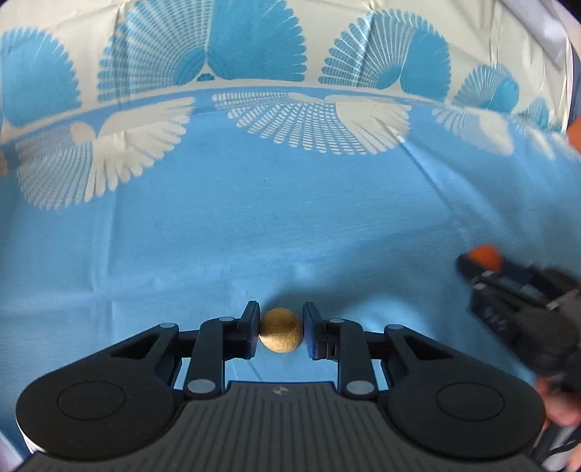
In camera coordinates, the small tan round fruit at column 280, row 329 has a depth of 135 mm.
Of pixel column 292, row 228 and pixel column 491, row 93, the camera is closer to pixel column 292, row 228.
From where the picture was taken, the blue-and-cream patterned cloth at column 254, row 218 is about 206 mm away.
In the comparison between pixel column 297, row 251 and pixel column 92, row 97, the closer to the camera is pixel column 297, row 251.
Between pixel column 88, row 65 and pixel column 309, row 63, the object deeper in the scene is pixel column 309, row 63.
